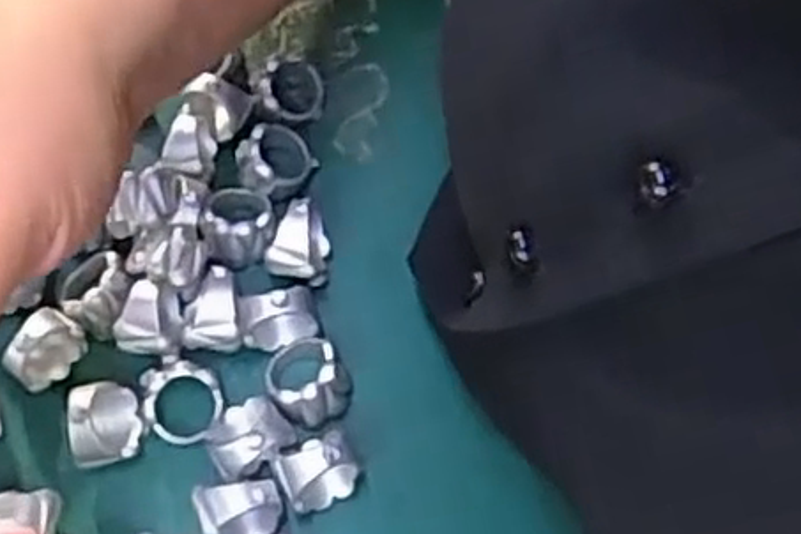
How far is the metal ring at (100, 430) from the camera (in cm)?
29.3
